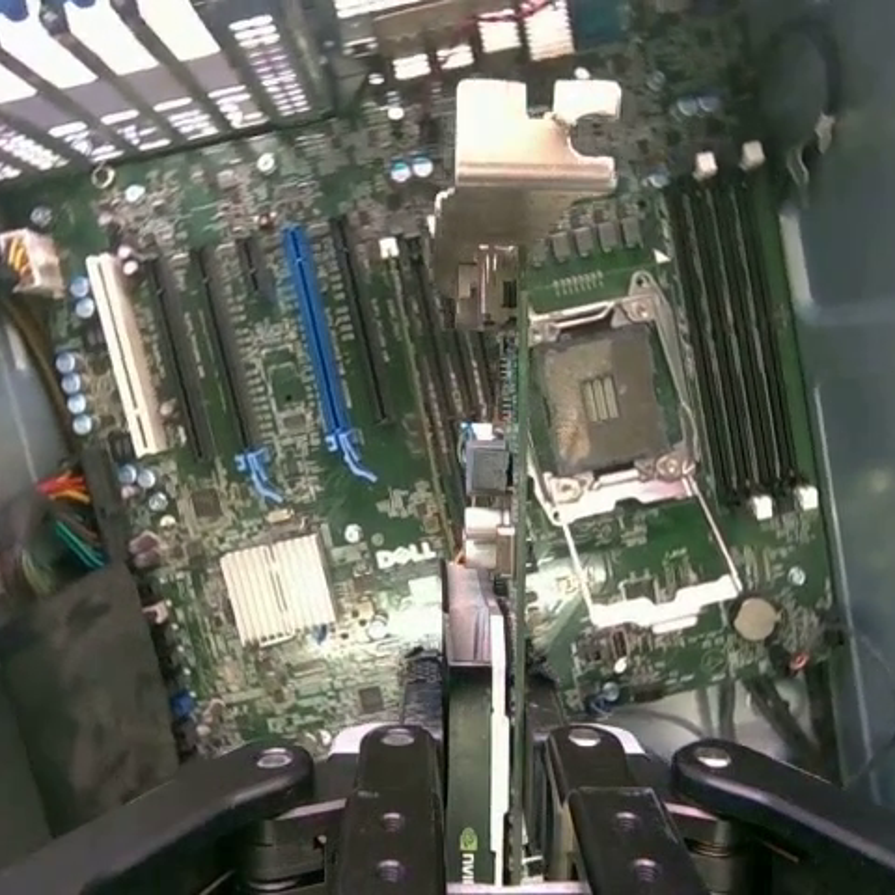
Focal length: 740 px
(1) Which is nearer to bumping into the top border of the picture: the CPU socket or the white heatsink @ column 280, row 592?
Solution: the CPU socket
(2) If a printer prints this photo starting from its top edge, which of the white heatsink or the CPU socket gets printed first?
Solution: the CPU socket
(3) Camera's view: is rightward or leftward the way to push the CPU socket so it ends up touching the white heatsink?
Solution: leftward
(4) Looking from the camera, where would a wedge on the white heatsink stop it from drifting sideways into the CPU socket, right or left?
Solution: right
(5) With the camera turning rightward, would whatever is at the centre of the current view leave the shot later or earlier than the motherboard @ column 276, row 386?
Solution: later
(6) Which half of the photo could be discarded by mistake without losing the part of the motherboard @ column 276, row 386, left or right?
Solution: right
